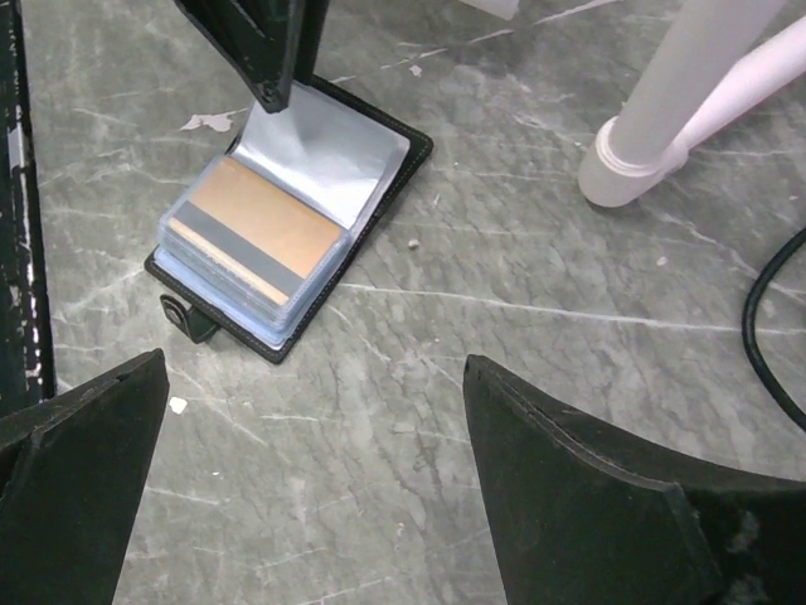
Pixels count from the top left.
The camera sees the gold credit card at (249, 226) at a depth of 30 centimeters.
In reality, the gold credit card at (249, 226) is 5 centimeters wide.
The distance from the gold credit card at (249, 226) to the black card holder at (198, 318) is 6 centimeters.
